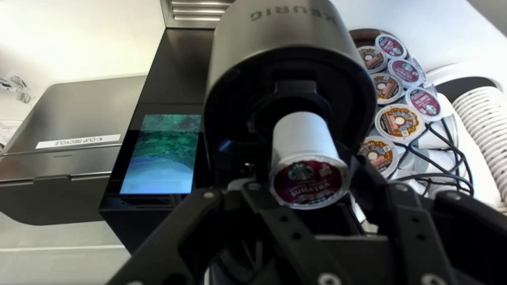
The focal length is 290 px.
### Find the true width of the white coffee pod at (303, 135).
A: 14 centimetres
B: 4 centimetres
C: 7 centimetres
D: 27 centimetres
B

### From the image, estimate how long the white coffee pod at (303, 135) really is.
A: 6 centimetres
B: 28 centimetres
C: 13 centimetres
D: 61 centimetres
A

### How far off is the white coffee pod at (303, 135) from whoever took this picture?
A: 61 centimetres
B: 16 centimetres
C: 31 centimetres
B

